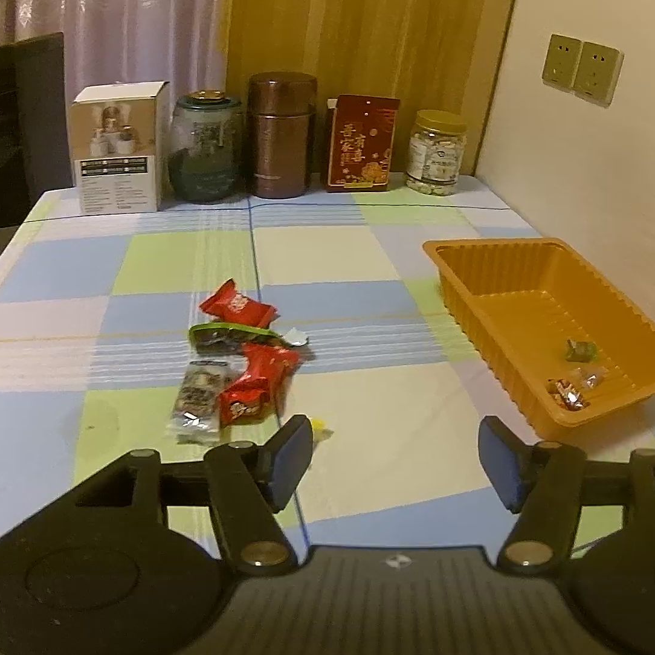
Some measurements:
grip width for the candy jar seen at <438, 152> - 9.6 centimeters
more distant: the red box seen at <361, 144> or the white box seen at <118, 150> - the red box
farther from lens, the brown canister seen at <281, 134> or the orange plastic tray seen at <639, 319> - the brown canister
